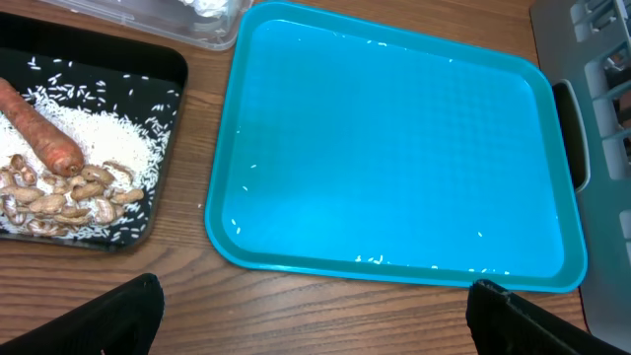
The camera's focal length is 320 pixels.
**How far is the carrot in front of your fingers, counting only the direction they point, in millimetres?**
That'd be 168 millimeters.

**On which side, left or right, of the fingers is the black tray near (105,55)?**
Going by the photo, left.

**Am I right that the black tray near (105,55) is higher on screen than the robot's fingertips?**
Yes.

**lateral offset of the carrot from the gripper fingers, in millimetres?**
I'd say 209 millimeters to the left.

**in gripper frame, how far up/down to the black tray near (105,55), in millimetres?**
The gripper should go 44 millimeters up.

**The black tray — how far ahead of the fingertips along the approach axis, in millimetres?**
Still 250 millimeters.

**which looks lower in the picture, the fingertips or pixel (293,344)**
In the picture, pixel (293,344) appears lower than the fingertips.

